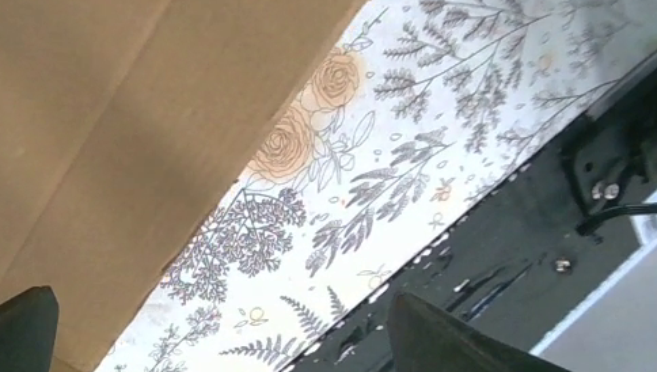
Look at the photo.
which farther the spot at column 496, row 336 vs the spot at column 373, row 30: spot at column 496, row 336
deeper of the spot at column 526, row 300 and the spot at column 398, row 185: spot at column 526, row 300
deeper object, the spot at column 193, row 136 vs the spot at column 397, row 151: spot at column 397, row 151
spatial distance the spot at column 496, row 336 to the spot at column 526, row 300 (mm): 31
